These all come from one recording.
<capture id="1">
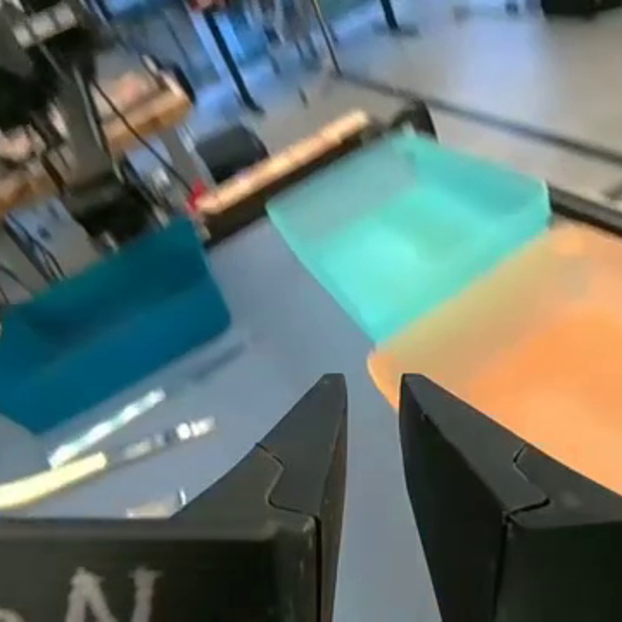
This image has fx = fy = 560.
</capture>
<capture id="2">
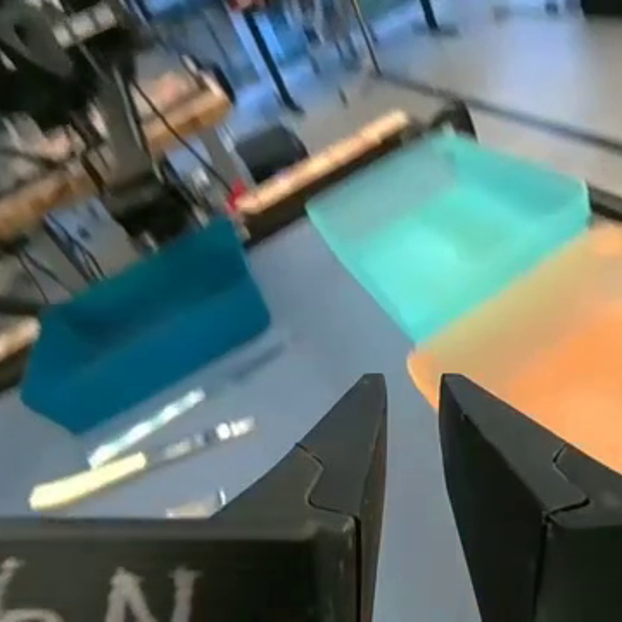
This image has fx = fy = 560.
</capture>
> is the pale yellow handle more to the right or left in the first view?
left
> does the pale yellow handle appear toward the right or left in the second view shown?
left
